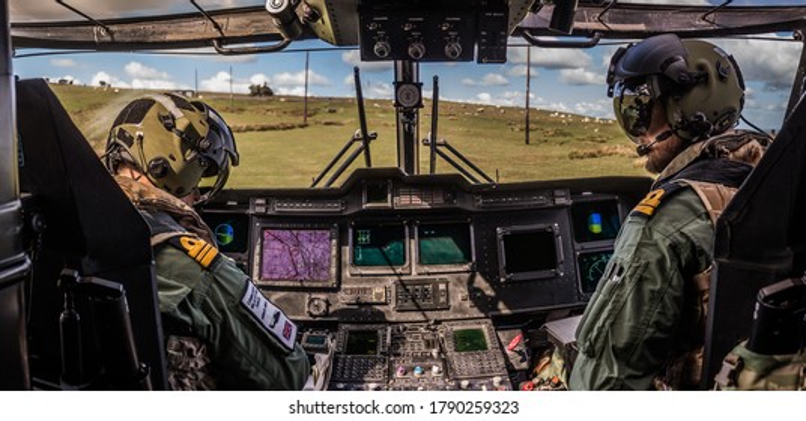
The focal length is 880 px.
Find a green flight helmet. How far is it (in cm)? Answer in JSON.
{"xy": [675, 86], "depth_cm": 186.2}
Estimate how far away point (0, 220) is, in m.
1.14
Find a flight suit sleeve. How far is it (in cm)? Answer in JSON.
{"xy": [641, 298], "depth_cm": 162.3}
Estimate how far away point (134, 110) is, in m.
1.80
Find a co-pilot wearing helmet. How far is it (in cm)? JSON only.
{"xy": [669, 215], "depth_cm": 164.4}
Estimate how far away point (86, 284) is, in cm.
134.1
